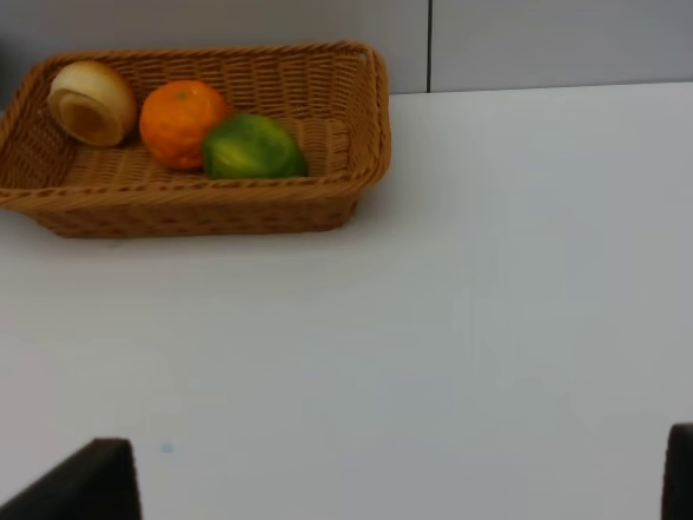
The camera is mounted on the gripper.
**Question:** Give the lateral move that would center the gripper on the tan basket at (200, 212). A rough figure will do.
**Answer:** Left 13 centimeters.

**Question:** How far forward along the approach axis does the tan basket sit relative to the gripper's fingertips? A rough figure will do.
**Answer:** 39 centimeters.

